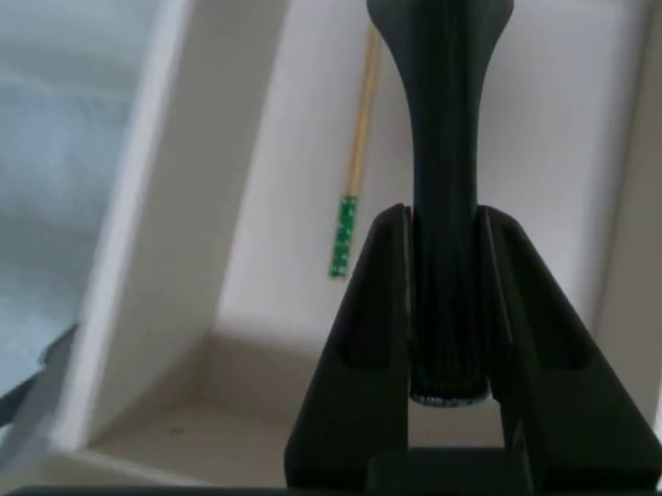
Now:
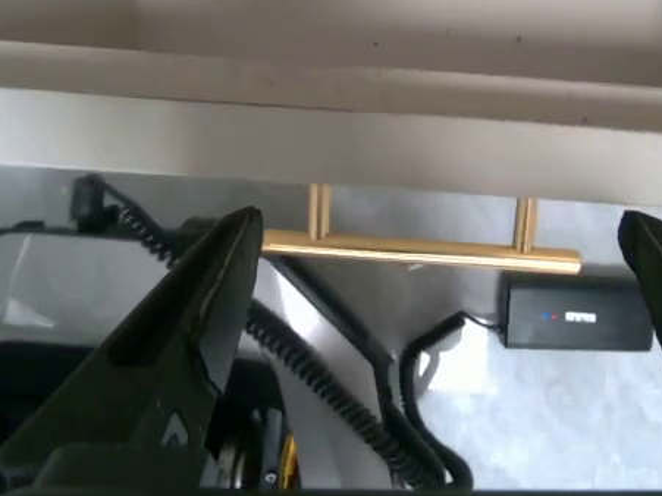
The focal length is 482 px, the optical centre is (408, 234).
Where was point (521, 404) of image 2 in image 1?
out of view
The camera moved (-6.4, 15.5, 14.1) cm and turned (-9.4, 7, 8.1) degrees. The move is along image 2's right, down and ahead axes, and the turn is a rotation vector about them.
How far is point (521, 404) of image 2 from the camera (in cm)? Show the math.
Same point in image 1: out of view, so can't triangulate
Depth: about 69.3 cm
